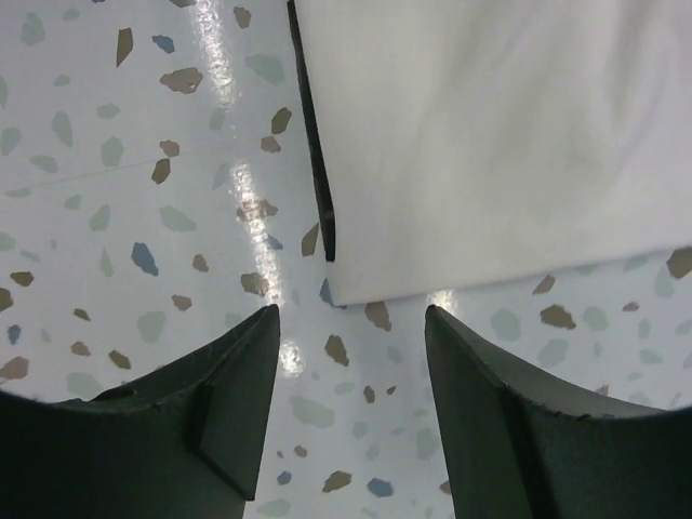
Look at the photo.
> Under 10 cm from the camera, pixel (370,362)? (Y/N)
N.
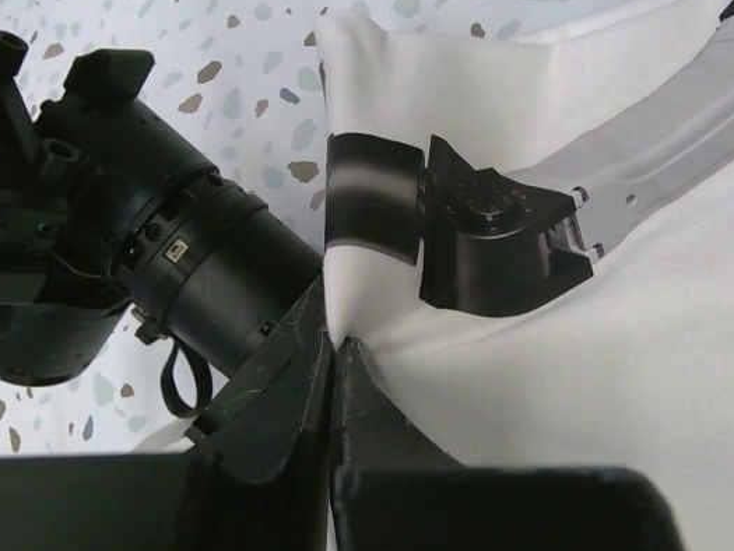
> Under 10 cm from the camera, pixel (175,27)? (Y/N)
N.
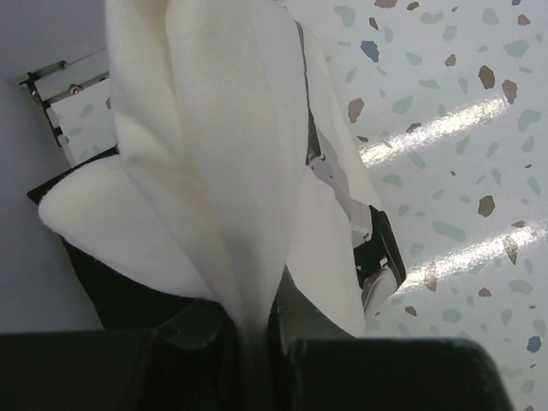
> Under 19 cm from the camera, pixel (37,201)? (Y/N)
N.
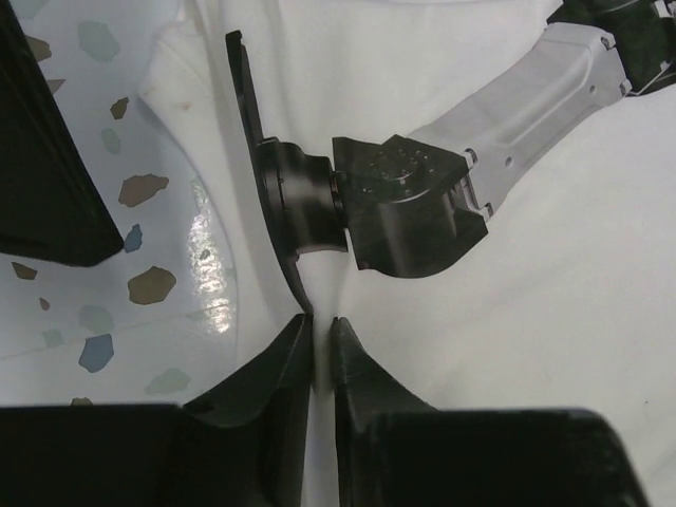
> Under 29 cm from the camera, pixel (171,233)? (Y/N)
Y.
